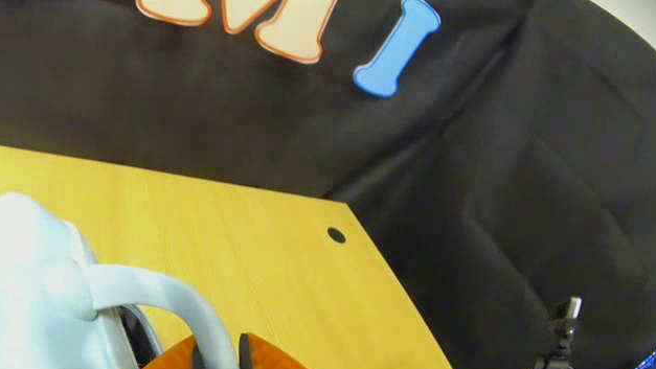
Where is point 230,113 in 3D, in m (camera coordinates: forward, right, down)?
(0.601, -0.178, -0.155)

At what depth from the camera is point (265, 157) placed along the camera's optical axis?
0.732 m

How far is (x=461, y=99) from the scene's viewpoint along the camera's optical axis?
0.932 m

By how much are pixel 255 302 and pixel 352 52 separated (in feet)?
1.839

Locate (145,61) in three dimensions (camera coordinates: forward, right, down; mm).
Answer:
(439, -272, -230)

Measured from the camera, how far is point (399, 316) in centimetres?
67.3

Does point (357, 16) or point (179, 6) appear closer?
point (179, 6)

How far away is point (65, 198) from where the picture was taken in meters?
0.408

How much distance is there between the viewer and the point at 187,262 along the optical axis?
18.48 inches

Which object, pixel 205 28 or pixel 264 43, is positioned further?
pixel 264 43

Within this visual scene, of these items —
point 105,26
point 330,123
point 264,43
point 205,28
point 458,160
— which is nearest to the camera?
point 105,26

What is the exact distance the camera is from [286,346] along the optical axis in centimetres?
44.8

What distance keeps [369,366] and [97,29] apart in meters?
0.761

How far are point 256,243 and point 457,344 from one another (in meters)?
0.832

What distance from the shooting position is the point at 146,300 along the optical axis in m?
0.122

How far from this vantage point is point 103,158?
518 millimetres

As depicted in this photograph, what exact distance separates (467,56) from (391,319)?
77.0cm

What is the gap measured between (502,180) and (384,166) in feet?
1.367

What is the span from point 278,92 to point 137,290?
22.15 inches

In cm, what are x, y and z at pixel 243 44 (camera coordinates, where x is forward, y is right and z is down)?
(50.9, -12.7, -27.1)

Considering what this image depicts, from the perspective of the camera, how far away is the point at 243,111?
614 millimetres

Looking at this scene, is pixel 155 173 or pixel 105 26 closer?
pixel 105 26

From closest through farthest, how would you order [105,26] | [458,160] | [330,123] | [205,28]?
[105,26]
[205,28]
[330,123]
[458,160]
